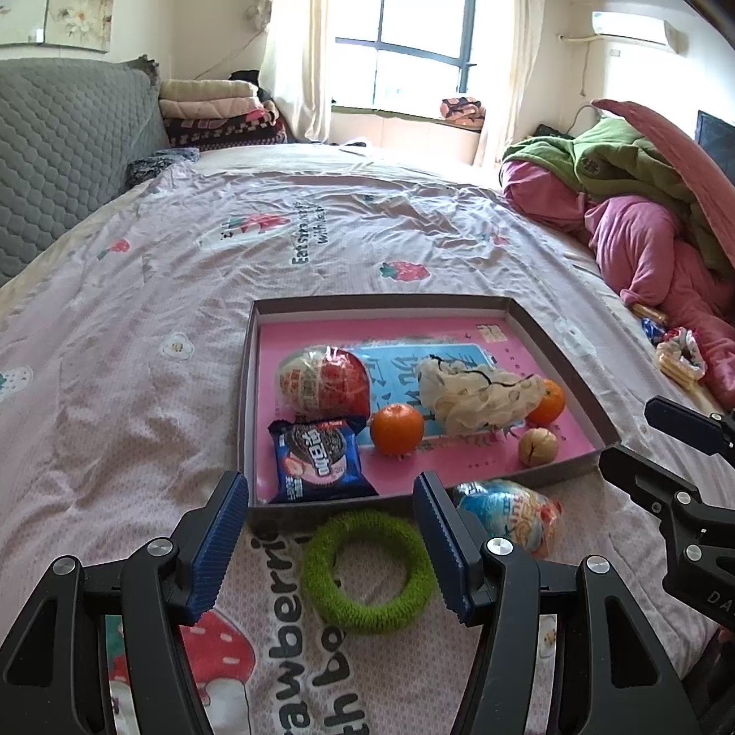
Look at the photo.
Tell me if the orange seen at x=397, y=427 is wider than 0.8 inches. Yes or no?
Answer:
Yes
